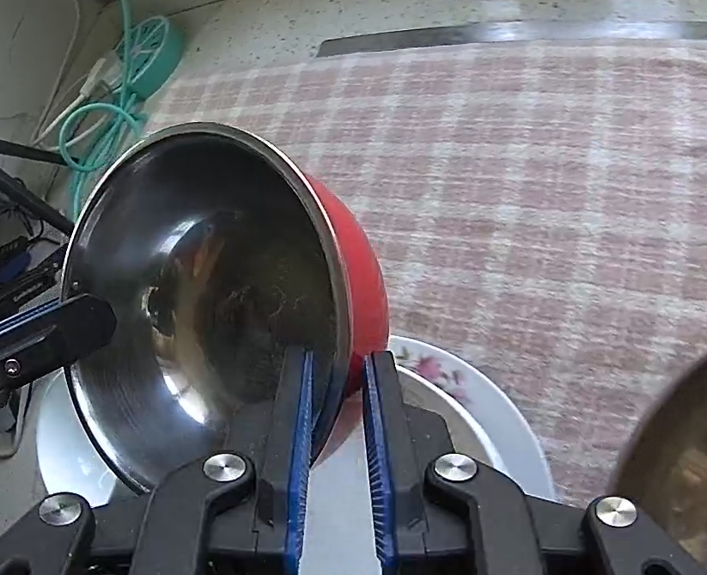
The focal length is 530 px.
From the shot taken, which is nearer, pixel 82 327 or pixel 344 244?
pixel 344 244

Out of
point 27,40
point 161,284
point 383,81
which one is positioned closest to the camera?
point 161,284

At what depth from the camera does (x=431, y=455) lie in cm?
9.0

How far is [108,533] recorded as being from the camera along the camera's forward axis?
6.9cm

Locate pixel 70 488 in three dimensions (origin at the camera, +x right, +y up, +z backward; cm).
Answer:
(-20.5, -15.4, -33.1)

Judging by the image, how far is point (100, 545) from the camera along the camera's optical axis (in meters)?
0.066

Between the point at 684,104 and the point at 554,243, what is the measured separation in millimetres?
119

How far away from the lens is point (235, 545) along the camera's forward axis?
0.225 ft

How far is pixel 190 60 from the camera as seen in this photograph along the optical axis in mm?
540

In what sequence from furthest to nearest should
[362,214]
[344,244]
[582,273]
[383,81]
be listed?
[383,81] > [362,214] > [582,273] > [344,244]

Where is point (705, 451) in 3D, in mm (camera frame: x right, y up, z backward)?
(145, -72, -177)

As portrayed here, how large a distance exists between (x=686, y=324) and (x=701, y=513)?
95mm

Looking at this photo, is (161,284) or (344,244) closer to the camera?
(344,244)

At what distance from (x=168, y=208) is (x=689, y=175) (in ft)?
0.848

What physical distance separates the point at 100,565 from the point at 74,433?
13.56 inches

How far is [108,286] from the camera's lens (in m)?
0.170

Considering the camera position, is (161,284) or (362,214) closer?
(161,284)

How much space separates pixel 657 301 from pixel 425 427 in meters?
0.198

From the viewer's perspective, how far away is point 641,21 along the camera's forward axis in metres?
0.305

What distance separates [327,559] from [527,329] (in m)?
0.168

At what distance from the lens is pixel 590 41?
0.294 m

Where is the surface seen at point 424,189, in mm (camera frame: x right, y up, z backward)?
(44, 59, -319)

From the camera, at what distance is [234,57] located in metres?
0.503
